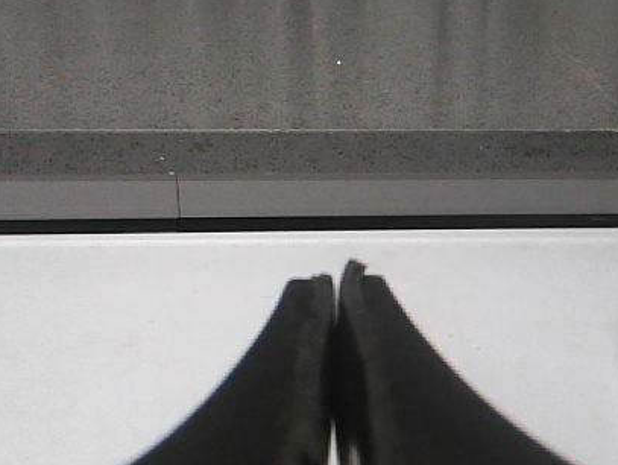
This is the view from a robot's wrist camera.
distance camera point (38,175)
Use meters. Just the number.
0.604

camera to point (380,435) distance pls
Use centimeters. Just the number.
7.8

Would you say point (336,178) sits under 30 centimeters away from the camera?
no

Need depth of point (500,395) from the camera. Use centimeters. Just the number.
47.6

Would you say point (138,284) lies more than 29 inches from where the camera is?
no

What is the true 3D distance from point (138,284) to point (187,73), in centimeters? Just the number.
22.1

